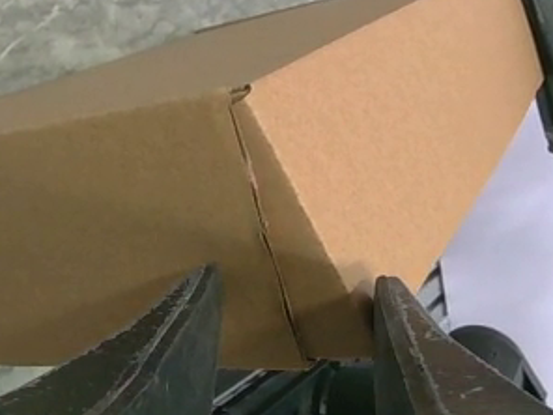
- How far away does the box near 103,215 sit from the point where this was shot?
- 16.0 centimetres
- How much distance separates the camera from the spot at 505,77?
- 28.5 centimetres
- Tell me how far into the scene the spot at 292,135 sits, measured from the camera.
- 14.3 centimetres
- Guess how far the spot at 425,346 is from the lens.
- 10.0 centimetres
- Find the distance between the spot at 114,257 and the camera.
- 16.3 centimetres
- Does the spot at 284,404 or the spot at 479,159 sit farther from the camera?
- the spot at 284,404
